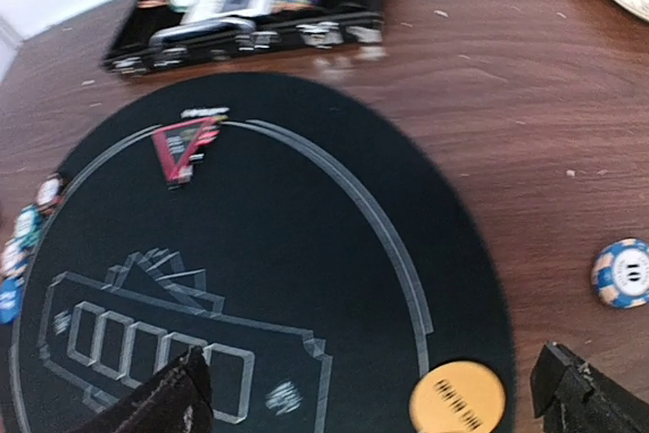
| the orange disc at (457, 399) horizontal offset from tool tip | right by 4.5 centimetres |
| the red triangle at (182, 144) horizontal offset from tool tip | left by 15.1 centimetres |
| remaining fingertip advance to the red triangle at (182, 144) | 20.2 centimetres |
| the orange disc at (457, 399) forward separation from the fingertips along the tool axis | 5.2 centimetres |
